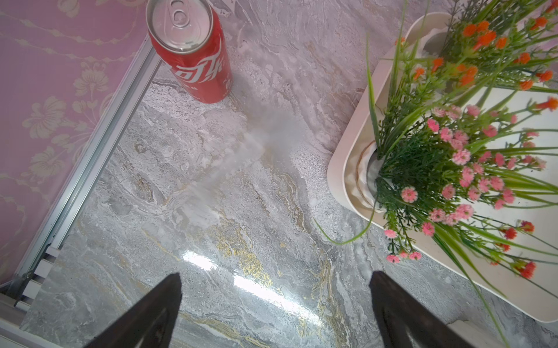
Before grasping the pink plant located at (409, 195), does the gripper need to go left? Yes or no?
Answer:
No
How far does the hand need to go straight ahead to be even with the pink plant located at (409, 195)?
Answer:
6.8cm
How far sideways must you move the gripper to be aligned with the red can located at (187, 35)?
Answer:
Left 7.6cm
What forward advance puts the fingertips level with the red can?
Answer:
13.3cm
Measure how far the pink plant located at (409, 195) sits above or below the gripper's centerline in the wrist view.
Answer:
Up 0.2cm
how far is the red can off the gripper line vertically in the hand cam
Answer:
Up 10.9cm
